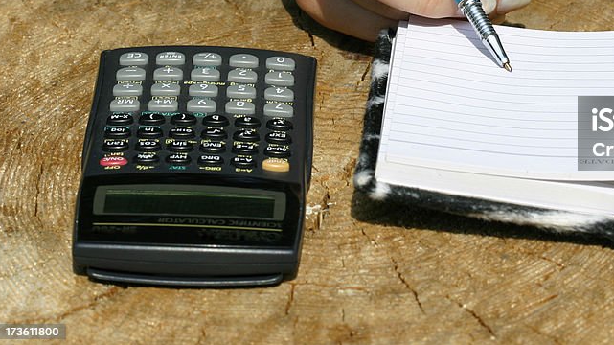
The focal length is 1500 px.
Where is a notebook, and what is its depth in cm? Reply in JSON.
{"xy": [556, 168], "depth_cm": 50.9}
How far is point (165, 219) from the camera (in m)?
0.50
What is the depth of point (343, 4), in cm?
59.2
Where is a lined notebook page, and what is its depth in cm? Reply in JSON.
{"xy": [500, 101], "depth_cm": 53.9}
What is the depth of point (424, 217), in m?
0.52
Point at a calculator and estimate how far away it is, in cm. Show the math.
Position in the image: (194, 168)
Opposite edges: (122, 281), (267, 50)
Span in the image = √((267 − 122)² + (281 − 50)²) = 273 px
Actual span ≈ 9.5 cm
Depth = focal length × actual span / span in the image = 1500 × 9.5 / 273 = 52.2 cm
